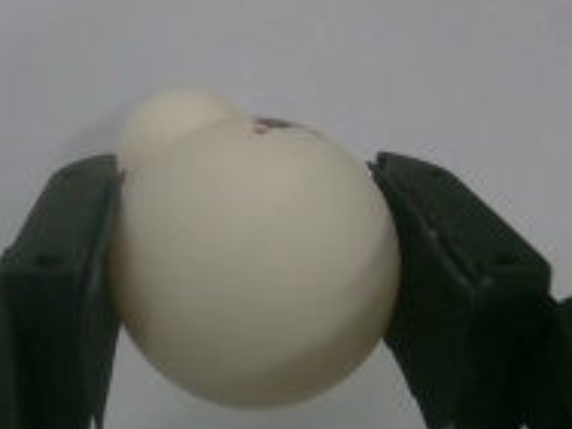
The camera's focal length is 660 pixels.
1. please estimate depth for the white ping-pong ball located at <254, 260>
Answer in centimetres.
7.1
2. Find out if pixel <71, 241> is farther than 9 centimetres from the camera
no
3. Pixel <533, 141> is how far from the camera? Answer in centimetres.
24.9
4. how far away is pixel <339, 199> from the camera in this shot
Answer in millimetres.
76
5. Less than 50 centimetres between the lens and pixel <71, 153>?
yes
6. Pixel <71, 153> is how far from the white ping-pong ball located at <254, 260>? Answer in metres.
0.144
